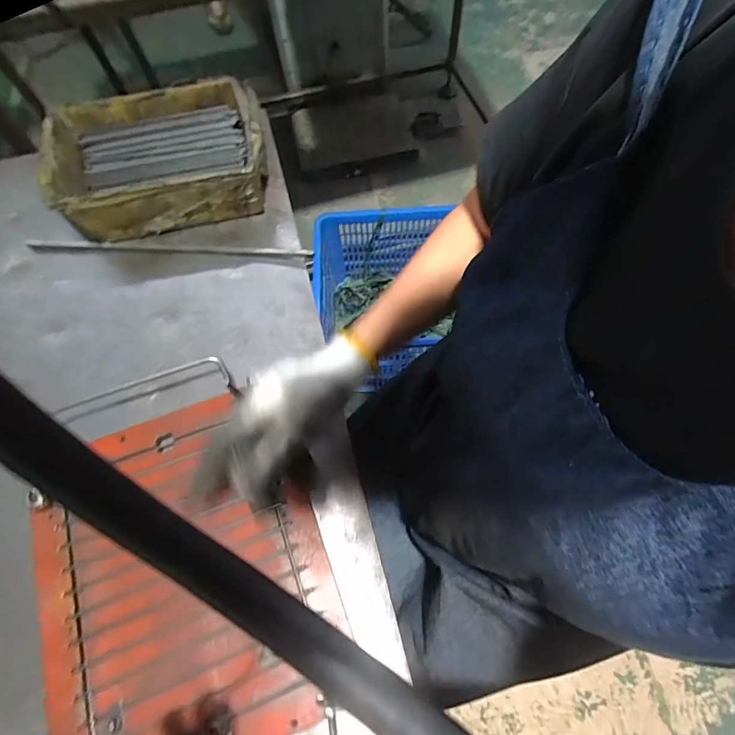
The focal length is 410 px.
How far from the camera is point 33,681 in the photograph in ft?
1.183

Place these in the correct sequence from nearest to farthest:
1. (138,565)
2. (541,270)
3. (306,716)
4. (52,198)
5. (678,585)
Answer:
(678,585) → (541,270) → (306,716) → (138,565) → (52,198)

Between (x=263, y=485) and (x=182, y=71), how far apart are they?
2.091 metres

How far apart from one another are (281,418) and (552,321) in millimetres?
197

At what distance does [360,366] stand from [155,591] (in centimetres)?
27.3

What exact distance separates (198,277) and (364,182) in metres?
1.188

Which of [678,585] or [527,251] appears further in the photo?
[527,251]

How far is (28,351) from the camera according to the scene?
481 millimetres

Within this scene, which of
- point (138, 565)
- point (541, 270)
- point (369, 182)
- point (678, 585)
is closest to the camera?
point (678, 585)

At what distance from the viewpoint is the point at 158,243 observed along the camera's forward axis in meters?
0.538

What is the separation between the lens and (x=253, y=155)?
50.2 cm

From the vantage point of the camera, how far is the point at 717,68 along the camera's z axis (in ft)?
0.533

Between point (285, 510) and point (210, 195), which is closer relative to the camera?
point (285, 510)

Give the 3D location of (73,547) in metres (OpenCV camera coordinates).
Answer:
(-0.269, 0.164, 0.392)

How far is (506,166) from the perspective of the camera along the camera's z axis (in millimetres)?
312

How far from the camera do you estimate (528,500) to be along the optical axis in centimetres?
25.0

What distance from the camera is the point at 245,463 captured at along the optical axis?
0.305 m

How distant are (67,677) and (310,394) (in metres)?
0.309

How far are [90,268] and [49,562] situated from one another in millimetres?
339

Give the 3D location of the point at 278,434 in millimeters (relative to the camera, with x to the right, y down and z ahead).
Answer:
(-65, 49, 307)

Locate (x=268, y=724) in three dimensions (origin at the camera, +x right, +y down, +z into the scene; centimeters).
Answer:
(-7.9, 28.5, 33.6)

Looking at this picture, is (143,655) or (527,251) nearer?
(527,251)

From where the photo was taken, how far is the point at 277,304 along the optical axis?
507mm
